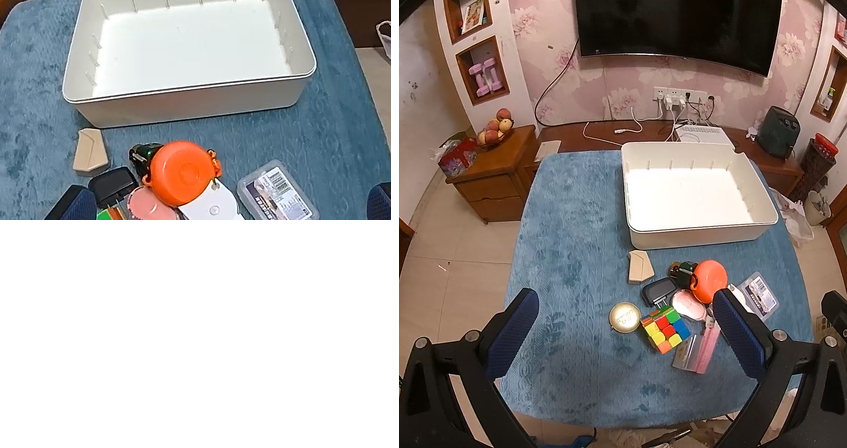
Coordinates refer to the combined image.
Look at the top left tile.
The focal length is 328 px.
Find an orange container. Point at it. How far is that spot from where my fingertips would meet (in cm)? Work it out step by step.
Where the fingertips would meet: at (236, 184), depth ≈ 12.9 cm
Orange container: at (182, 172), depth ≈ 33.9 cm
Ahead = object depth - fingertip depth = 33.9 - 12.9 = 21.0 cm
Right of the fingertips ≈ -5.5 cm
Down from the fingertips ≈ 4.7 cm
Straight-line distance = √(ahead² + right² + down²) = √(21.0² + (-5.5)² + 4.7²) = 22.2 cm
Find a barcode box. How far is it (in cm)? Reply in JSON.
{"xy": [278, 203], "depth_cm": 33.5}
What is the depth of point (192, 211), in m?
0.33
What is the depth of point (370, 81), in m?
1.29
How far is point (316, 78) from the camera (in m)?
0.47
